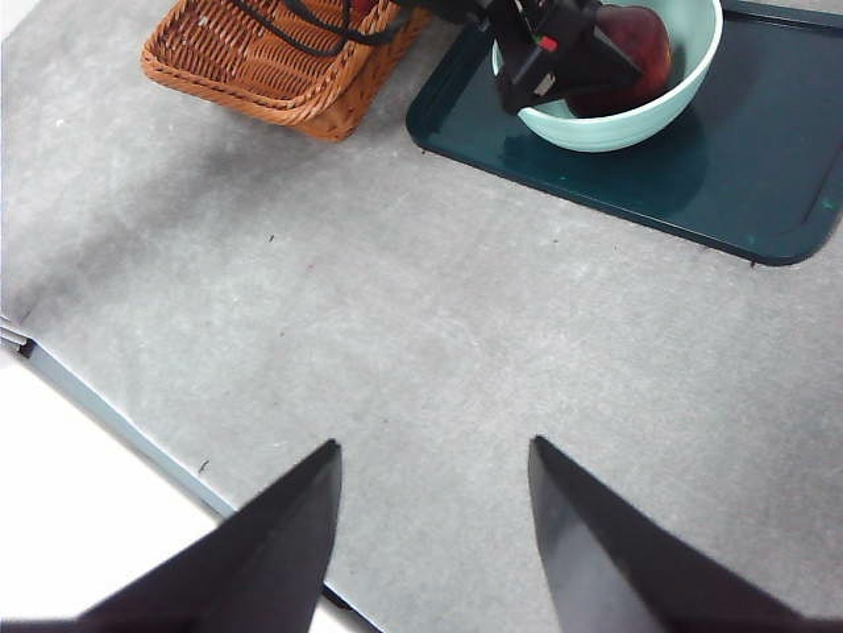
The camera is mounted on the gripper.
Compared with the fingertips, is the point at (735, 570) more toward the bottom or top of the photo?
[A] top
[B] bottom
B
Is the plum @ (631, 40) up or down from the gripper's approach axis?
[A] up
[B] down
A
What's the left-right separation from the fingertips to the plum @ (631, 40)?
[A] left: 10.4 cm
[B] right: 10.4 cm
B
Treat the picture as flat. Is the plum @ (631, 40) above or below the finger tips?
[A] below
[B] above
B
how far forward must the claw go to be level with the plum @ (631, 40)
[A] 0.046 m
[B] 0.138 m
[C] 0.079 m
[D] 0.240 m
D
